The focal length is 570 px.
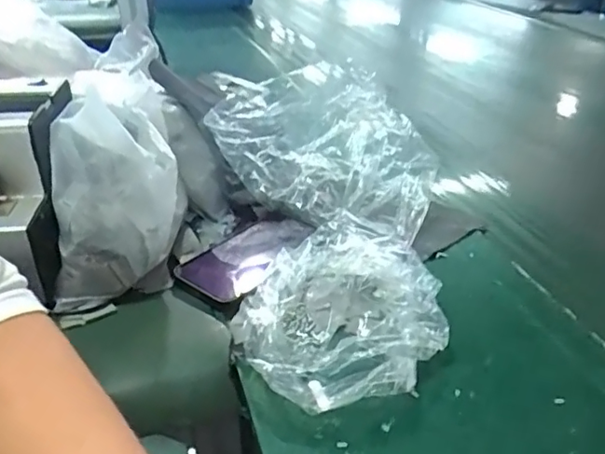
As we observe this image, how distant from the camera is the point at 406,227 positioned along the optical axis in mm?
606

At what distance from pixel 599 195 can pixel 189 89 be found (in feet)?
3.212

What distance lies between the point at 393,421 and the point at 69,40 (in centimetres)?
62.0

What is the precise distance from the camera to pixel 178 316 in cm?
48.2

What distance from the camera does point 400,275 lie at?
1.541 ft

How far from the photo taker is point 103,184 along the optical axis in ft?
1.504

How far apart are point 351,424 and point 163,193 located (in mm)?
250

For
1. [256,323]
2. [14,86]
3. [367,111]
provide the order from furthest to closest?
[367,111], [14,86], [256,323]

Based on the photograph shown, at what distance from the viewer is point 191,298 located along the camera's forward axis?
0.485 m

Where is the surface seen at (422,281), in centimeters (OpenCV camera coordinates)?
(9.9, 4.4, 46.8)

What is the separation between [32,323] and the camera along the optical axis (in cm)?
33.4

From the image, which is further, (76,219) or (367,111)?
(367,111)

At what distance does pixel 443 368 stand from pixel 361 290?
8.9 centimetres

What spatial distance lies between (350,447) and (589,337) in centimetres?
23.3

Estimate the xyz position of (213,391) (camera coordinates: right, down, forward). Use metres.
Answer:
(-0.067, 0.124, 0.429)

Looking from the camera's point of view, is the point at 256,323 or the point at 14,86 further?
the point at 14,86

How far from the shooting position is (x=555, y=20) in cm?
182.6

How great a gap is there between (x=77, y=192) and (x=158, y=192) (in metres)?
0.066

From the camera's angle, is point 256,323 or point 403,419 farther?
point 256,323

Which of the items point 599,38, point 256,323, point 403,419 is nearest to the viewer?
point 403,419

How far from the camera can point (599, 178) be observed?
1.229 meters

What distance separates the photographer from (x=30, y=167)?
473 mm

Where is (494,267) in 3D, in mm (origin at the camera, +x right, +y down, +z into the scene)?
(185, 39, 549)
